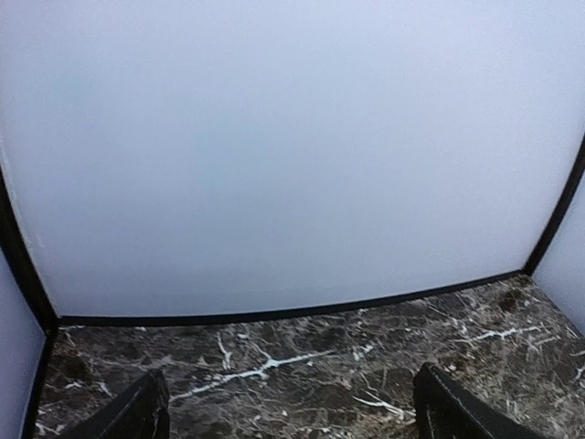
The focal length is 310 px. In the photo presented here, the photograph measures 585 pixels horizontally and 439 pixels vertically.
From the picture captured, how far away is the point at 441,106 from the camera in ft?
1.355

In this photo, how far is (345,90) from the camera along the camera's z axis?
1.219ft

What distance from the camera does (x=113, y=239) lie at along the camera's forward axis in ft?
1.334

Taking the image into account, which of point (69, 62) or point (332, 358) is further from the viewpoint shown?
point (332, 358)

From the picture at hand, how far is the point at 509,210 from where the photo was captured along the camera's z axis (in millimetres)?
586

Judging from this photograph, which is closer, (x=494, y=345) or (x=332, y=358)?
(x=332, y=358)

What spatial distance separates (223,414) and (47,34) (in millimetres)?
521

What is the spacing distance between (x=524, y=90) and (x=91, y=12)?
0.679 meters

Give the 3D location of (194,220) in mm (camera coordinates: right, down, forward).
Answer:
(-125, 0, 422)

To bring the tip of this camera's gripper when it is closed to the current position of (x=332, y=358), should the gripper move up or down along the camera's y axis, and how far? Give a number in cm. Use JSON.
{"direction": "down", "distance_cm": 16.1}

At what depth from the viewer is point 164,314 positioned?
501 mm

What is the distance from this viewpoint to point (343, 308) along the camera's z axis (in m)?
0.558

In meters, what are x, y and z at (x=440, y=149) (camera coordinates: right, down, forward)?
(0.250, -0.115, 0.454)

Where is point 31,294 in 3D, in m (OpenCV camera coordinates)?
(-0.423, 0.123, 0.394)

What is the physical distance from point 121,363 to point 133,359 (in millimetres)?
21

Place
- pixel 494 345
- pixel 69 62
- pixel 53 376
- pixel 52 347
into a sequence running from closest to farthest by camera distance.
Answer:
pixel 69 62
pixel 53 376
pixel 52 347
pixel 494 345

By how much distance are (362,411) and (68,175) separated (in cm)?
51.4

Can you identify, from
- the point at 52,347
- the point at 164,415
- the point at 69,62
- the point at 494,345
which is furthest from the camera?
the point at 494,345

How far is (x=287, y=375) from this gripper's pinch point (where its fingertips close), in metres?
0.373

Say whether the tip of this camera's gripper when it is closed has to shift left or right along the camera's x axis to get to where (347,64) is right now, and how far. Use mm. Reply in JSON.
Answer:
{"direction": "right", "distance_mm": 76}

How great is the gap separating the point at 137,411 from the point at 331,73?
1.260 ft

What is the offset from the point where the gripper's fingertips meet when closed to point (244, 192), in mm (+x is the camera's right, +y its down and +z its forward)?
(-57, -92, 325)

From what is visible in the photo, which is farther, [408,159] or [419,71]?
[408,159]

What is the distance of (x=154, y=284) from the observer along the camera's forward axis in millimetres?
465

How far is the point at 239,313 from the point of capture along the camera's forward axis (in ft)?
1.769

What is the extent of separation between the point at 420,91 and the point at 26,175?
56.3cm

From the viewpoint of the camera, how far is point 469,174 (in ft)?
1.635
